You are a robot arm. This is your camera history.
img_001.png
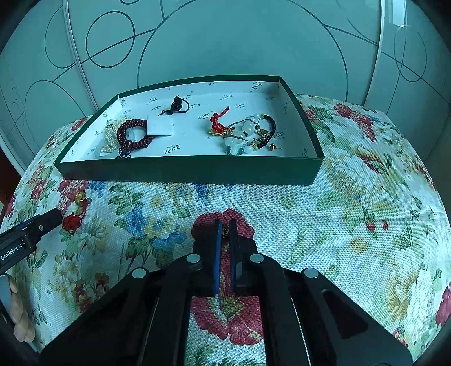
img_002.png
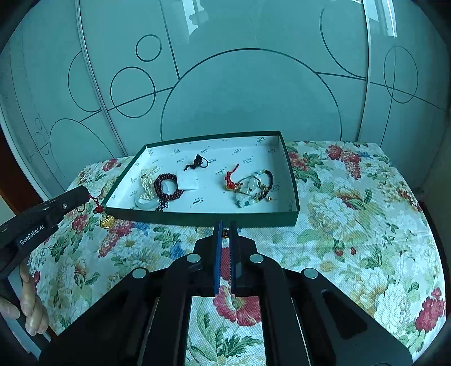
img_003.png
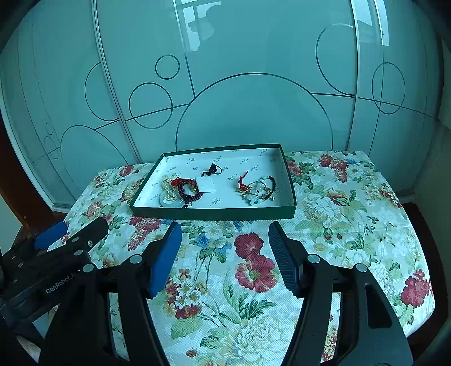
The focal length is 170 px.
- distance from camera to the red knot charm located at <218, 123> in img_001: 20.0 centimetres
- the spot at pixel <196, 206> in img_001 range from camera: 14.6 centimetres
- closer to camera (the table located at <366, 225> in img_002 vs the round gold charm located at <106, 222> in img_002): the table
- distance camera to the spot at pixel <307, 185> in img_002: 27.1 centimetres
